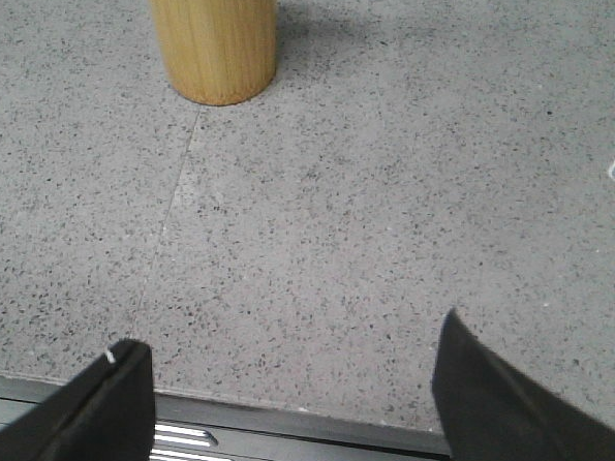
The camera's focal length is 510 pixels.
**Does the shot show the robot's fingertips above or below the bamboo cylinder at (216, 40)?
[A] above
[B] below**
[B] below

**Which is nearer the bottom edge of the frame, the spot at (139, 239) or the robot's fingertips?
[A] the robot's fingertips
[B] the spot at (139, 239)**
[A] the robot's fingertips

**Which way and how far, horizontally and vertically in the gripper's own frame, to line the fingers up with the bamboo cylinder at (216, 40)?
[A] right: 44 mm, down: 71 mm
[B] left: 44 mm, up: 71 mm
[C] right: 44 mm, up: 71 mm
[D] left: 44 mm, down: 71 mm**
[B] left: 44 mm, up: 71 mm

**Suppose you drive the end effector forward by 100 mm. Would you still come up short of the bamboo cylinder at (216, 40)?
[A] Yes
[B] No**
[A] Yes

